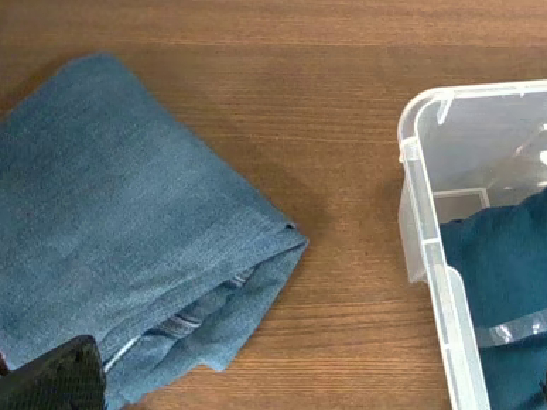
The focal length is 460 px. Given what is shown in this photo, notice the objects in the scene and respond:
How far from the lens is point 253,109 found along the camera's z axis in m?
0.419

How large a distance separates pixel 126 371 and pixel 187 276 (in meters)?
0.075

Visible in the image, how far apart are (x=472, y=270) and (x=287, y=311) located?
0.461 ft

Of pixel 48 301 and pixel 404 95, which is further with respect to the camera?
pixel 404 95

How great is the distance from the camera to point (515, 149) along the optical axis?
0.308m

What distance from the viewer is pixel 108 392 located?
32.2 cm

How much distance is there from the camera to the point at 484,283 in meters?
0.283

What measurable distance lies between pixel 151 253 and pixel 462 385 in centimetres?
20.9

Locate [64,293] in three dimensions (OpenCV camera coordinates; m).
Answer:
(-0.132, 0.056, 0.311)

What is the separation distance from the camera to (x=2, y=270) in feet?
1.050

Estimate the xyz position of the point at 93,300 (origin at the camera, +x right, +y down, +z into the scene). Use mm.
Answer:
(-112, 60, 307)

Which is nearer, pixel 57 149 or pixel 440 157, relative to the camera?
pixel 440 157

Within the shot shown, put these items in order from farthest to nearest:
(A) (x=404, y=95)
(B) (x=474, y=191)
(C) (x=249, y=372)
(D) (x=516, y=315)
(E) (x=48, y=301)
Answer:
(A) (x=404, y=95) → (B) (x=474, y=191) → (C) (x=249, y=372) → (E) (x=48, y=301) → (D) (x=516, y=315)

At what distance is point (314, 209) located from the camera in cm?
38.0

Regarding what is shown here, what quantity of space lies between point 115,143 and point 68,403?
29.1 centimetres

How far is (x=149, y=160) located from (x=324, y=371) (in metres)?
0.201

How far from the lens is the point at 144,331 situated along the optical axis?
304 millimetres

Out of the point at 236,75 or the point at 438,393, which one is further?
the point at 236,75

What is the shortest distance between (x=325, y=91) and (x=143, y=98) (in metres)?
0.158

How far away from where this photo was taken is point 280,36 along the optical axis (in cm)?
44.6

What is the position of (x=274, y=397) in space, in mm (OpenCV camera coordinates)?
(2, 138, 332)

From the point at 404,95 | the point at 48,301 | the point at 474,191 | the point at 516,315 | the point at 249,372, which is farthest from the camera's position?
the point at 404,95

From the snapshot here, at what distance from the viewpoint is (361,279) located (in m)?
0.356
